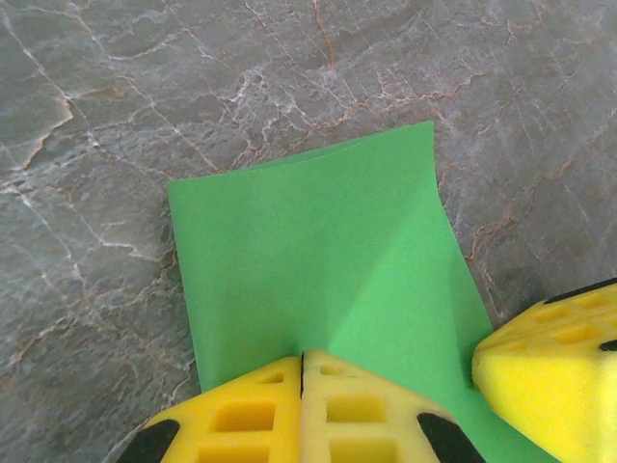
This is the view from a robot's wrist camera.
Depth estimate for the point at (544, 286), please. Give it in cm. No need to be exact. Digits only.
15
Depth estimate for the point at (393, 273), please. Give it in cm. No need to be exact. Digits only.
11
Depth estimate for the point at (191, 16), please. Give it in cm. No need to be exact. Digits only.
10
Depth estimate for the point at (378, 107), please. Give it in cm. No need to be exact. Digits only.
13
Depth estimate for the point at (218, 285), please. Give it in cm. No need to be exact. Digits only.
9
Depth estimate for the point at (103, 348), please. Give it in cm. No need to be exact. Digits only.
8
